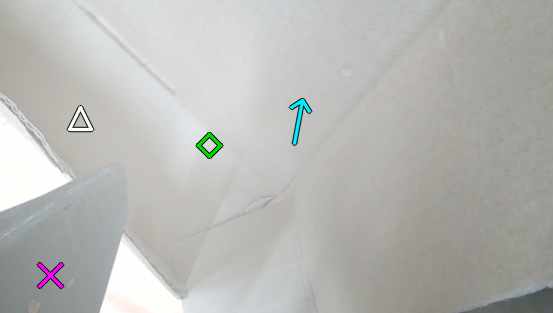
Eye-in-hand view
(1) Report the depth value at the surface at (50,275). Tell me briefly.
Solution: Roughly 10.3 cm.
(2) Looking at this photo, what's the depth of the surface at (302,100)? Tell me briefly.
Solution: Depth: 18.2 cm.
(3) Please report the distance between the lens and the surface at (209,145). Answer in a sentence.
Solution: Its depth is about 19.7 cm.
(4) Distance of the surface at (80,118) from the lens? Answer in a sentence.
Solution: It's roughly 19.7 cm from the lens.
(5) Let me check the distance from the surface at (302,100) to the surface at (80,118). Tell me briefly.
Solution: About 9.8 cm apart.
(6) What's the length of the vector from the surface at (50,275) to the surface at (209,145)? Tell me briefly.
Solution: 10.1 cm or so.
